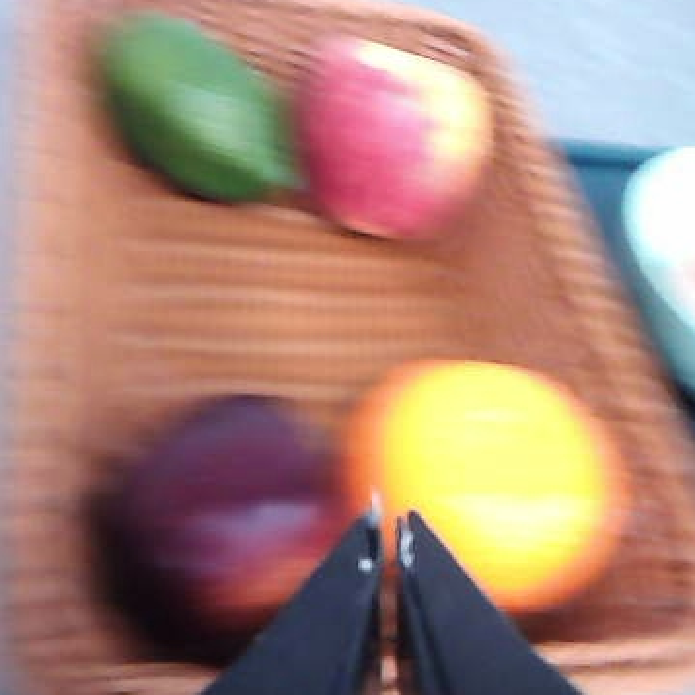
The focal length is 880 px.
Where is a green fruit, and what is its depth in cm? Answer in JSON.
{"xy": [195, 106], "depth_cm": 32.8}
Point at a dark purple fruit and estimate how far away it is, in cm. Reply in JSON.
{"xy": [226, 516], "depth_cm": 21.8}
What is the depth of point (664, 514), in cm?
27.0
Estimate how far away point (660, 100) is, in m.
0.54
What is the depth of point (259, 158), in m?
0.34
